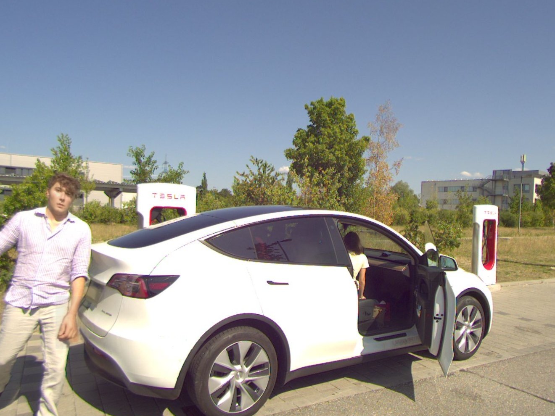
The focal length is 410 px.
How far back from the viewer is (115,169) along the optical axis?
66.4 meters

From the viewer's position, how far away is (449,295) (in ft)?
14.6

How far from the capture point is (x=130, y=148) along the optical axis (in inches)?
288

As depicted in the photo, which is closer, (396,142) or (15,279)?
(15,279)

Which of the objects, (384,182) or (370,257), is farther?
(384,182)

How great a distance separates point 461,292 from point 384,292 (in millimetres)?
961

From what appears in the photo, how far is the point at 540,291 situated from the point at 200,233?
847cm

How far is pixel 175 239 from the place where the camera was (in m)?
3.14

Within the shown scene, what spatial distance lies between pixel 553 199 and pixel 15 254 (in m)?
32.0

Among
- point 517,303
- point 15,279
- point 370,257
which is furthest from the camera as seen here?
point 517,303

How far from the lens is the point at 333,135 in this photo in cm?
1404

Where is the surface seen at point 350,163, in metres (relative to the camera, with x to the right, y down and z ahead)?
(2.57, -1.49, 14.59)

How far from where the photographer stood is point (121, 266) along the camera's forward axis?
9.62ft

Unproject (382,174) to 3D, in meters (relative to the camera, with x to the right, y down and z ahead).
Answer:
(7.57, -2.32, 30.00)

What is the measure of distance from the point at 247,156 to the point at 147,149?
25197mm

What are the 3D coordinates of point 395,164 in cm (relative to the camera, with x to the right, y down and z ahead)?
(839, -292, 2951)

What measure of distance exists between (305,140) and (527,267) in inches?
310

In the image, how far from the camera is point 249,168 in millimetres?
33817

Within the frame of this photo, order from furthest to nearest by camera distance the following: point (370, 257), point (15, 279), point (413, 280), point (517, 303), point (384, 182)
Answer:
point (384, 182) → point (517, 303) → point (370, 257) → point (413, 280) → point (15, 279)

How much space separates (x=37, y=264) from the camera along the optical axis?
2.92 m

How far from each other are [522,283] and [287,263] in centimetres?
853

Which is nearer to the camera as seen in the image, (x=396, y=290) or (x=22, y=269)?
(x=22, y=269)

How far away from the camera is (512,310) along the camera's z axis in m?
6.99
